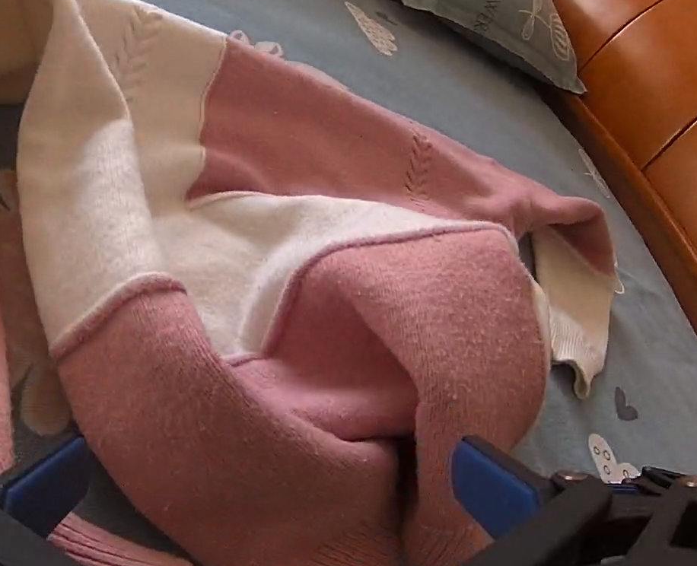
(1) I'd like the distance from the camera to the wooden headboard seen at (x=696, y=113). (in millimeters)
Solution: 847
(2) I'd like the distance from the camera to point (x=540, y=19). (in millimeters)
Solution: 907
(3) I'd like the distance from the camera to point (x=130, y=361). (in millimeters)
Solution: 156
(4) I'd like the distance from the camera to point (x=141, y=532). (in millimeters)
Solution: 157
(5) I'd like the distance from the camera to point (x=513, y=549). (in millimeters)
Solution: 76
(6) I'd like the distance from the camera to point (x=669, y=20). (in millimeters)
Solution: 910
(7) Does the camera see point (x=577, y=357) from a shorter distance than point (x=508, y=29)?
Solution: yep
